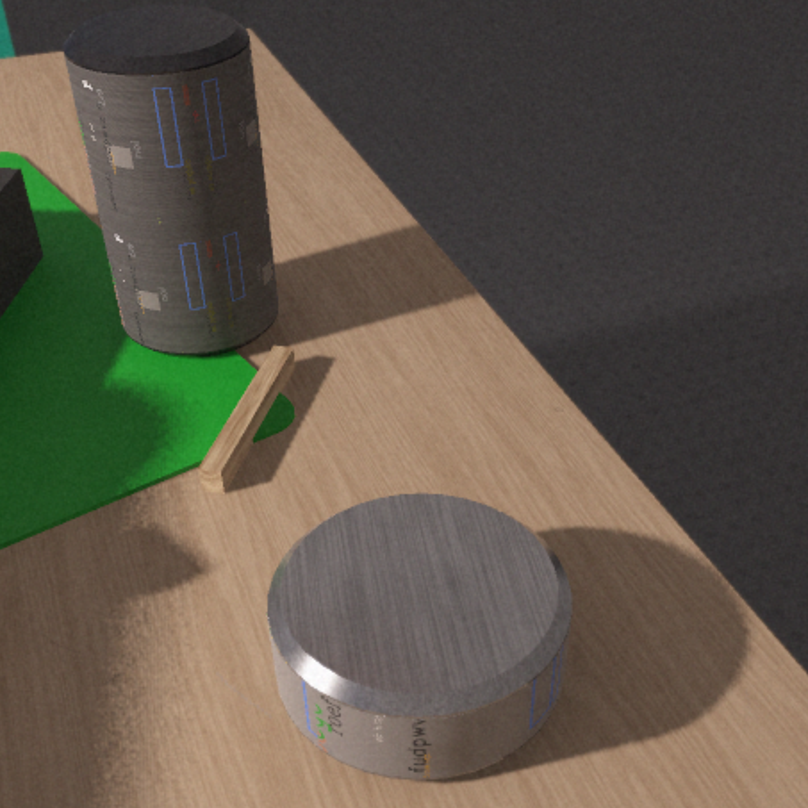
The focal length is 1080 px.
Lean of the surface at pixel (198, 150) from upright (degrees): 0°
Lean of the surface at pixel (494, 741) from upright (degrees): 0°
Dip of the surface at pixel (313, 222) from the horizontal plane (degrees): 0°
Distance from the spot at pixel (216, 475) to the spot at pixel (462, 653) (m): 0.137 metres
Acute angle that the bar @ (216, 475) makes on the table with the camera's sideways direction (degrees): 76°
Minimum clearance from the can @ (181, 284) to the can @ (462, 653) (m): 0.139 metres
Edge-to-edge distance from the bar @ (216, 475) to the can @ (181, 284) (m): 0.014 metres
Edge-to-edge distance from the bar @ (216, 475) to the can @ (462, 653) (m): 0.063 metres
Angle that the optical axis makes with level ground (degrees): 36°
